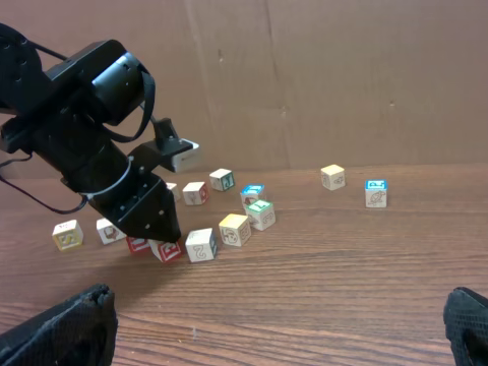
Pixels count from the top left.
Suppose the lettered cube located at [260, 209] stays put and the gripper edges left from the camera's view. Does the gap between them shrink?
1. yes 2. no
1. yes
In the camera view, which side of the numbered cube located at [201, 239], left or right, faces toward the gripper?
1. right 2. left
1. right
